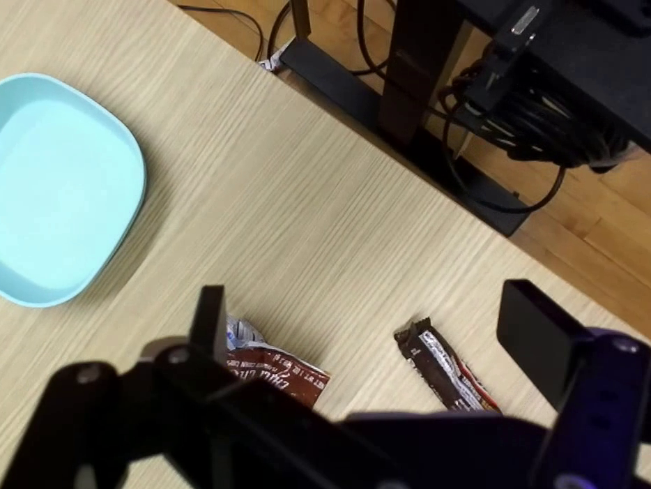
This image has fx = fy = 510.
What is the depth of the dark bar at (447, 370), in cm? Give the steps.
Real span ≈ 3.3 cm
Edge pixels: (429, 386), (461, 360)
Span in the image = √((461 − 429)² + (386 − 360)²) = 41 px
Depth = focal length × real span / span in the image = 510 × 3.3 / 41 = 41.0 cm
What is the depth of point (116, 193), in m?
0.47
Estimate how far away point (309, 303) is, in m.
0.43
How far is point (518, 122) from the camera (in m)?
0.44
